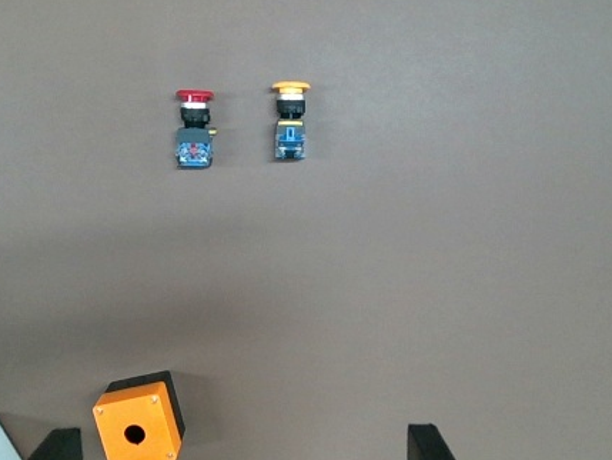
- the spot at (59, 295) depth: 59.9 centimetres
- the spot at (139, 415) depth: 56.2 centimetres
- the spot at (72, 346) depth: 60.8 centimetres
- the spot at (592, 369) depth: 64.0 centimetres
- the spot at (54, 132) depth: 57.3 centimetres
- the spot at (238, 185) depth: 59.0 centimetres
